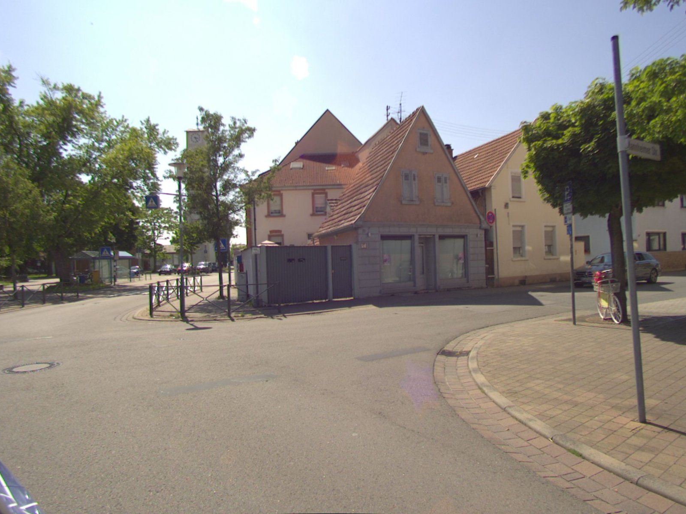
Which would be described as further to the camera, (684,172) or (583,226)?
(583,226)

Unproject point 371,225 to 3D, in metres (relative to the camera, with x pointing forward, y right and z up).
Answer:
(16.46, 1.11, 1.19)

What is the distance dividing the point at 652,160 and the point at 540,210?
14408mm

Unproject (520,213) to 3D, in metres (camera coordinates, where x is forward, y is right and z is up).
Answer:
(20.81, 8.56, 2.05)

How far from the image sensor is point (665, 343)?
6.77m

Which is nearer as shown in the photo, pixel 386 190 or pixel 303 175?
pixel 386 190

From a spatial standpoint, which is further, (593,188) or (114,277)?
(114,277)

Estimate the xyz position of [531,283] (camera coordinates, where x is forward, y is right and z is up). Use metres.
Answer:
(20.96, 9.12, -1.25)

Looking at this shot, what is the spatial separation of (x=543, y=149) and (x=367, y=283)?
28.1 ft

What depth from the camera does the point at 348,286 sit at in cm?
1600

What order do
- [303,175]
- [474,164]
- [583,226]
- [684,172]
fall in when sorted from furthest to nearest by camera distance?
1. [303,175]
2. [583,226]
3. [474,164]
4. [684,172]

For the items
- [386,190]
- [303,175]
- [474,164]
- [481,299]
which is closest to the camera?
[481,299]

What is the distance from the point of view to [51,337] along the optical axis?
9.57 metres

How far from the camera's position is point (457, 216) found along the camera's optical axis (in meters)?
18.7

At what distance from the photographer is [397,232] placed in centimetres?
1711

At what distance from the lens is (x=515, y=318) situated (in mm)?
11030

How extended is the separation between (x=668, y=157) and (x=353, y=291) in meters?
10.3

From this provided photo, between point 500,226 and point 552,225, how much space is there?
3.85 m

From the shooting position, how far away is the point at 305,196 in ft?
110

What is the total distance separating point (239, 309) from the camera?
44.7 feet

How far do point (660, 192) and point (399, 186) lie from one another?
925cm

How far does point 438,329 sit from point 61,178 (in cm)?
2772

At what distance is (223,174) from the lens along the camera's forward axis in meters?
17.2
